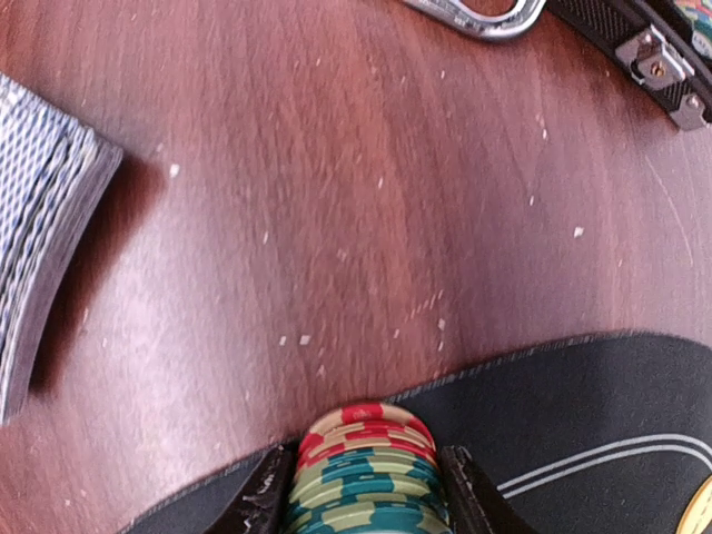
Q1. the camera and the point at <561, 101> more than 0.08 meters apart?
A1. yep

Q2. What's the range from the camera to the point at <174, 72>?
A2. 0.091 meters

Q3. Work out how far the point at <382, 340> is from the camera's viewpoint.
A3. 0.101 meters

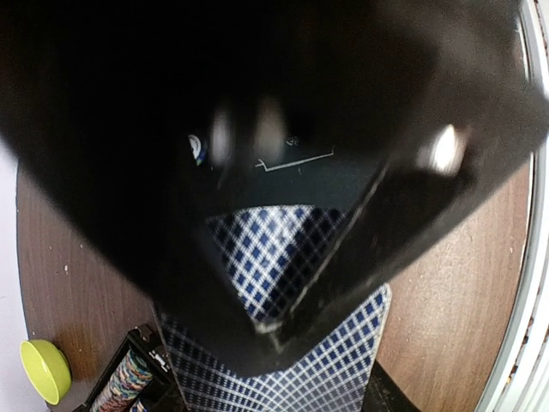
Q4. the camera and the point at <529, 191> more than 0.3 meters apart?
A4. nope

Q5. What's the range from the camera to the point at <401, 366>?
A5. 0.227 meters

Q6. Work out how far the point at <88, 322> is from the camera's viewpoint.
A6. 0.313 meters

